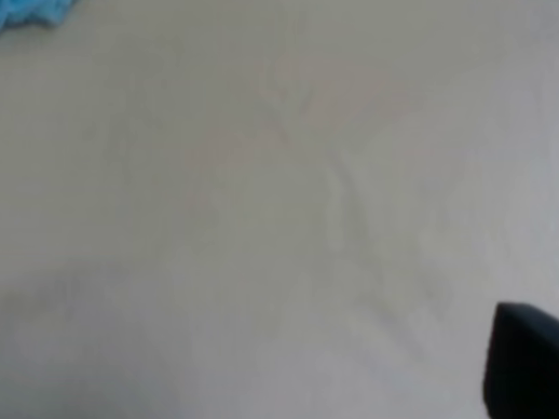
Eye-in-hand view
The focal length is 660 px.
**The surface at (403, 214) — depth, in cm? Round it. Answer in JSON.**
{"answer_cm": 45}

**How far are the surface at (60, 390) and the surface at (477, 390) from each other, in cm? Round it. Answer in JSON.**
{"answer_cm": 23}

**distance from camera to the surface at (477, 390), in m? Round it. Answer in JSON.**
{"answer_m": 0.38}

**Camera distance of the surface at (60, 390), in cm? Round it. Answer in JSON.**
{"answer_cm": 36}

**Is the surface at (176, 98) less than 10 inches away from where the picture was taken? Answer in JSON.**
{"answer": false}

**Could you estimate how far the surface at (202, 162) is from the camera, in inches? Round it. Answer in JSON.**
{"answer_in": 18}

